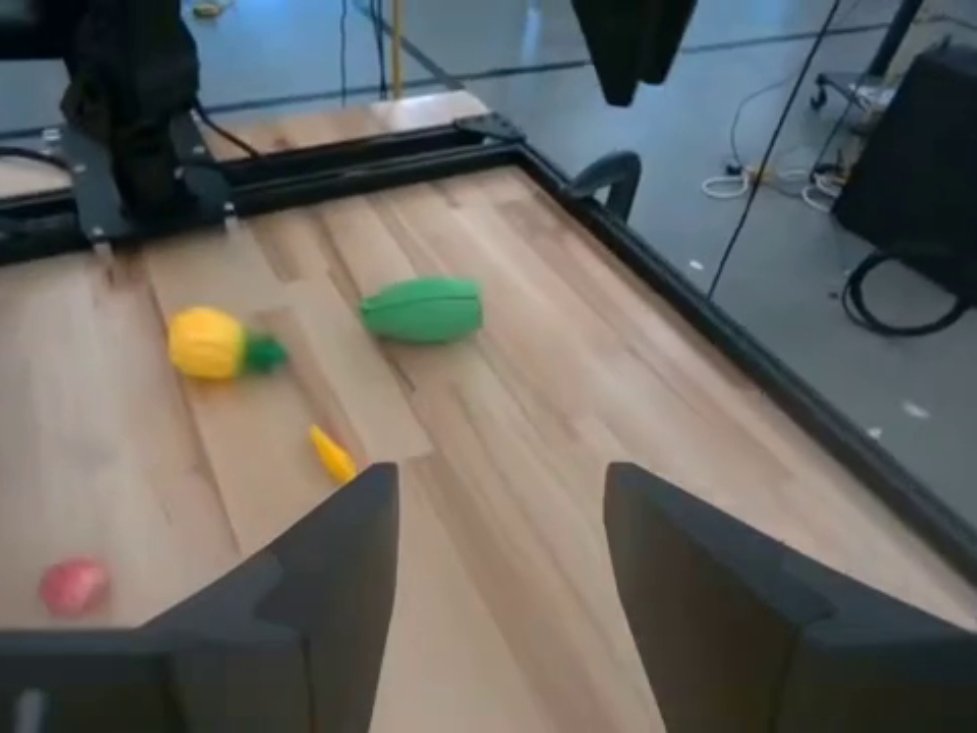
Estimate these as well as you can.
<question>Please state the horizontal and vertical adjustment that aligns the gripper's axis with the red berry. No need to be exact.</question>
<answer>8in left, 6in down</answer>
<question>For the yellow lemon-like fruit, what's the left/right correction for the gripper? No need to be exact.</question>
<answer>7in left</answer>
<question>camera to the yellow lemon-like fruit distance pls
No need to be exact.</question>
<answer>17in</answer>
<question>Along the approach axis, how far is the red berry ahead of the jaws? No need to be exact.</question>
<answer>7in</answer>
